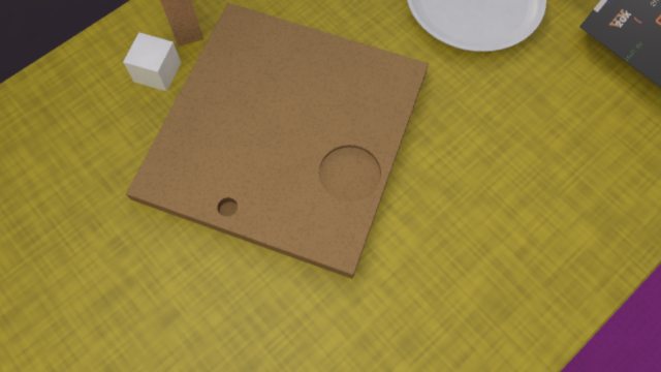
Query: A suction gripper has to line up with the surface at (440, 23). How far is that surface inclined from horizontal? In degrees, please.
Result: 1 degree
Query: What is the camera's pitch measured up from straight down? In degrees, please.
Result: 23 degrees
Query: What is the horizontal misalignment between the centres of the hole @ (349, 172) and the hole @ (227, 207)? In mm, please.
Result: 109 mm
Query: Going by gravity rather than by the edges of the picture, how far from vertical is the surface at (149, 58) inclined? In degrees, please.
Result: 90 degrees
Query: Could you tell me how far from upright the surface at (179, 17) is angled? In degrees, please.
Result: 0 degrees
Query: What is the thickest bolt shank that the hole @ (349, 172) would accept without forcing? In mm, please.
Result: 54 mm
